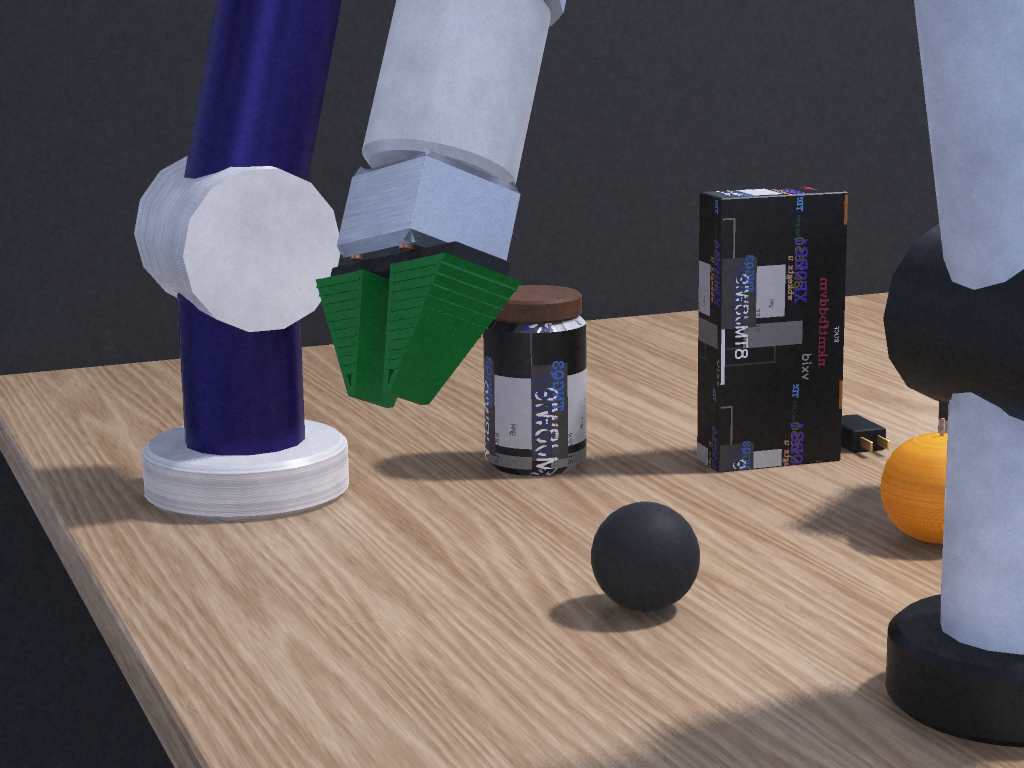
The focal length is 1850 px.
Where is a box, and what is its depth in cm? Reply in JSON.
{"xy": [771, 326], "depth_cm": 120.3}
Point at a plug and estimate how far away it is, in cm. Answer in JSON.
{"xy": [862, 434], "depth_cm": 125.6}
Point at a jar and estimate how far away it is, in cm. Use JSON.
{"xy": [536, 383], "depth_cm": 119.4}
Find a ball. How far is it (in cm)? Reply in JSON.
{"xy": [645, 556], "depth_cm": 93.2}
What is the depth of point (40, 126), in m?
1.501
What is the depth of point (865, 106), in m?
1.792
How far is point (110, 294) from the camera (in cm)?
155.0
